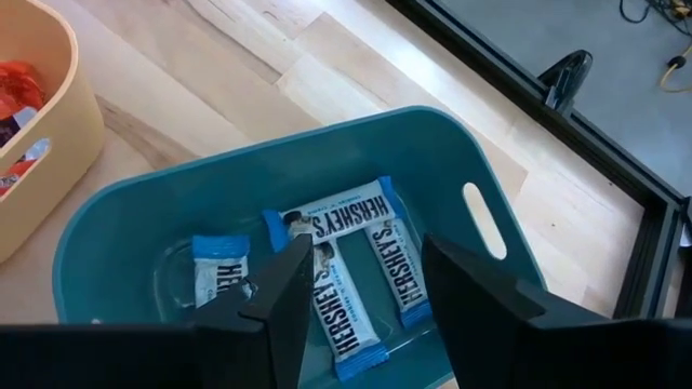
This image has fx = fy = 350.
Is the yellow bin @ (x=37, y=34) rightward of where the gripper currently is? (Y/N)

N

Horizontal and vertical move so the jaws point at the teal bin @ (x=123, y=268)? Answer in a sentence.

That's 118 mm left and 39 mm down.

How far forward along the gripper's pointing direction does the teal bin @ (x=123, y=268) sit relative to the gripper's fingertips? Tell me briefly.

About 51 mm, forward only.

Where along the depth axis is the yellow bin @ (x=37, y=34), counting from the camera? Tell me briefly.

Depth: 174 mm.

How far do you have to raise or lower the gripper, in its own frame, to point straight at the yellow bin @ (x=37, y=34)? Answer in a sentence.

It's 69 mm up.

